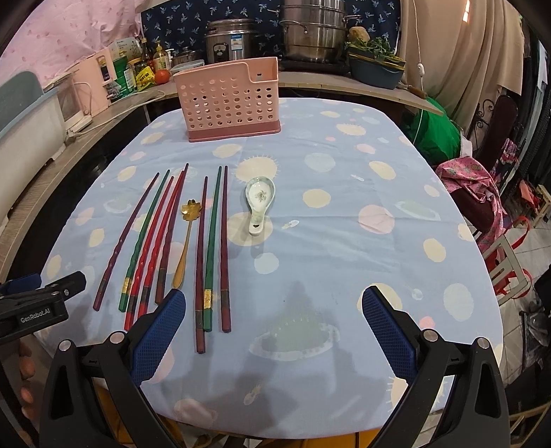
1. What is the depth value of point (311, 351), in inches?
It's 6.2 inches away.
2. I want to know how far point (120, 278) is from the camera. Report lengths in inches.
Somewhere near 8.0 inches.
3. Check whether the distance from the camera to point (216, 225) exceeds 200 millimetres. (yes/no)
yes
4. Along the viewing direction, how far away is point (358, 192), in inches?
Looks like 10.9 inches.
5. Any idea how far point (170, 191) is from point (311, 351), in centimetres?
About 27.9 centimetres, straight-line.
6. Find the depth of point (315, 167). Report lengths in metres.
The camera is 0.317 metres from point (315, 167).
